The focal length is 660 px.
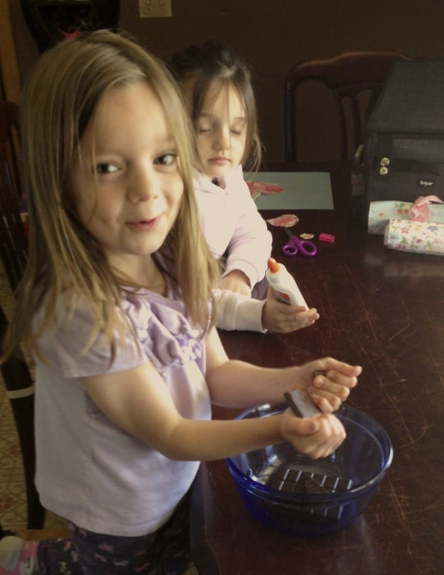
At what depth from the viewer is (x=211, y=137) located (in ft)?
4.30

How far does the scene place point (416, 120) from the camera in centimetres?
139

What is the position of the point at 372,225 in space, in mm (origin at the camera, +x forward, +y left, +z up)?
(1434, -329, 136)

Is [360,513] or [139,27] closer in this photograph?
[360,513]

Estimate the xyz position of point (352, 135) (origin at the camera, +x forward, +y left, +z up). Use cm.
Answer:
(321, -64, 74)

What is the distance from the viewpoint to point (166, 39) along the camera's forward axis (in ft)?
9.37

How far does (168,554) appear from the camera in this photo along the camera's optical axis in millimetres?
967

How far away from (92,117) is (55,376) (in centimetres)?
33

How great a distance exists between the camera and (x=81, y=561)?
39.9 inches

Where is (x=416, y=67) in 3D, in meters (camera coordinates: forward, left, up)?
(1.67, -0.49, 0.56)

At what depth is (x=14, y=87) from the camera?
9.68 ft

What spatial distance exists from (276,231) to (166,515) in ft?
2.40

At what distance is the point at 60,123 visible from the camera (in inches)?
28.3

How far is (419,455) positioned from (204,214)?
70 centimetres

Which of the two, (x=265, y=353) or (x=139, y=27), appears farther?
(x=139, y=27)

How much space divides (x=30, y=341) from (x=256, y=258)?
0.61 meters

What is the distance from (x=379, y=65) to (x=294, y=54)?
92cm

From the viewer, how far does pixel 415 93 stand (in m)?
1.51

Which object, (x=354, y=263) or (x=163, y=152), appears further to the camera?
(x=354, y=263)

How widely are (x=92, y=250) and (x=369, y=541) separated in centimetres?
45

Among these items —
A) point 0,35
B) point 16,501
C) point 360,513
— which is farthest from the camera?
point 0,35

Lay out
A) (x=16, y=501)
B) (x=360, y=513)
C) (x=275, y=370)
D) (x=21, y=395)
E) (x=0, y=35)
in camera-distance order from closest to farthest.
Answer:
(x=360, y=513) < (x=275, y=370) < (x=21, y=395) < (x=16, y=501) < (x=0, y=35)

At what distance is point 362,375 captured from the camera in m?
0.98
